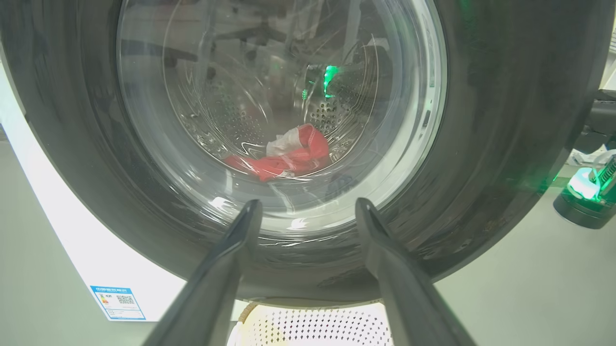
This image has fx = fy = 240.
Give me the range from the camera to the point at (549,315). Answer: About 638 mm from the camera.
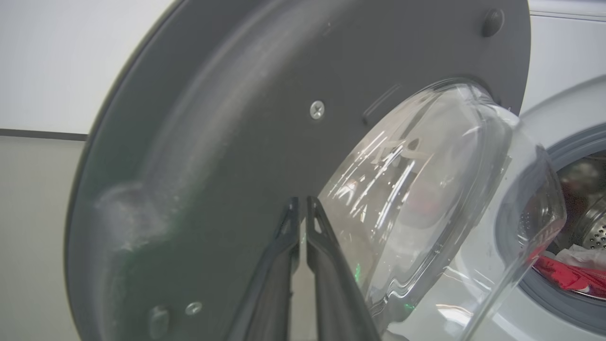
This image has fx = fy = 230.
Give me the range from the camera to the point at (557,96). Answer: About 311 mm from the camera.
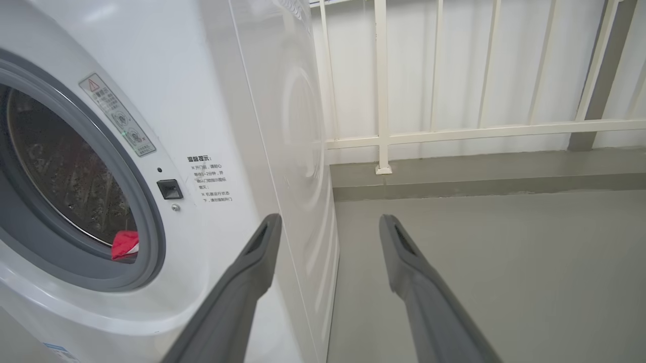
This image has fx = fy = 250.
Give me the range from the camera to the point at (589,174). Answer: About 963 mm from the camera.
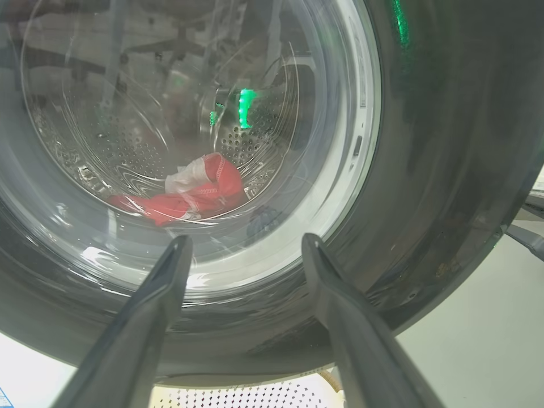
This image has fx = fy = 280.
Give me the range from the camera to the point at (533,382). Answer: About 675 mm from the camera.
